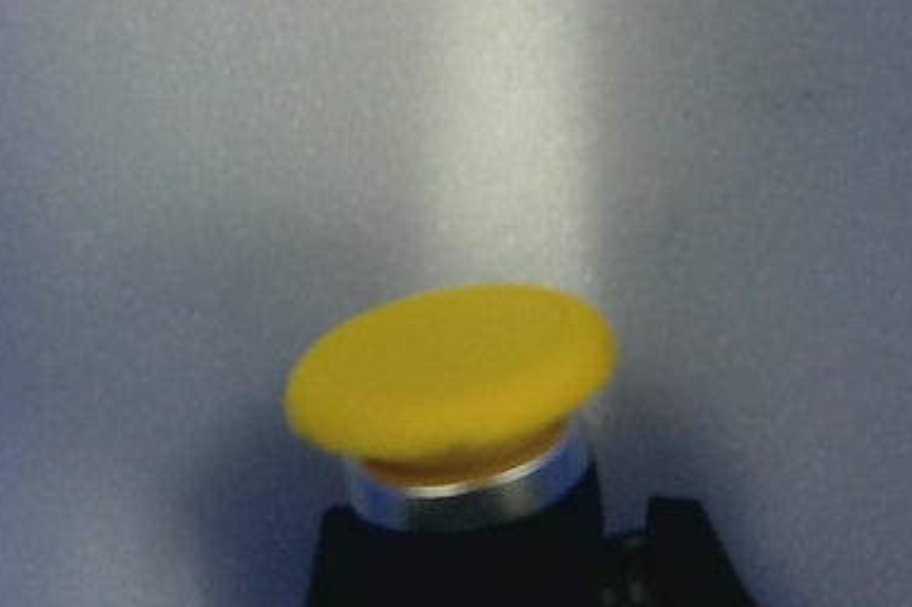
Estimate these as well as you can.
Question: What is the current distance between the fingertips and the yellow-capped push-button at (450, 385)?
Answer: approx. 1.7in

